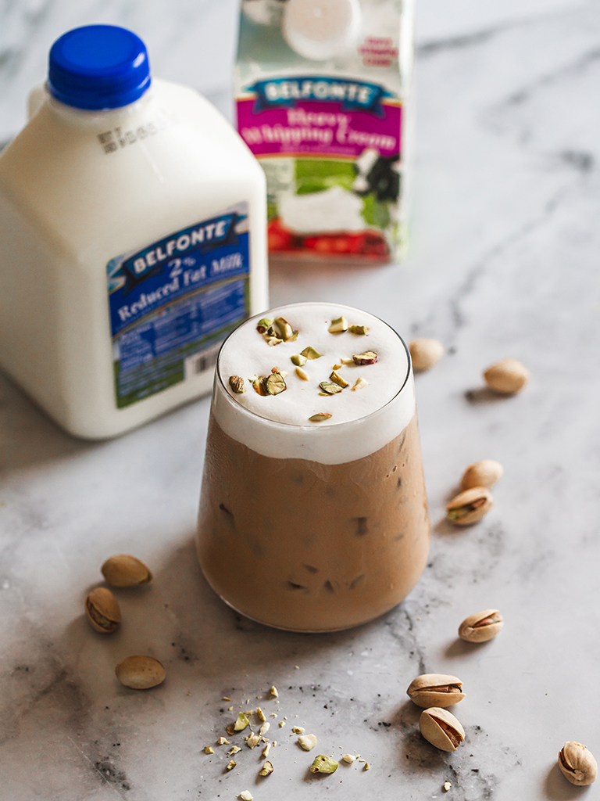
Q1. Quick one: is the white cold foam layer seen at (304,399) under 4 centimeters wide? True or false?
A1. False

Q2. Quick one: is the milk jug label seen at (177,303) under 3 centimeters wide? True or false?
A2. False

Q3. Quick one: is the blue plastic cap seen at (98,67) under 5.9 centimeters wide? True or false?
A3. True

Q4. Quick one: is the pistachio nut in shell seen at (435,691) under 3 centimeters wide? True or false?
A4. True

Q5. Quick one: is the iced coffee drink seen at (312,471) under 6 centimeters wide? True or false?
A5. False

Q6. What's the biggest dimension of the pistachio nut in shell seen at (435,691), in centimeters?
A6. 2.0 centimeters

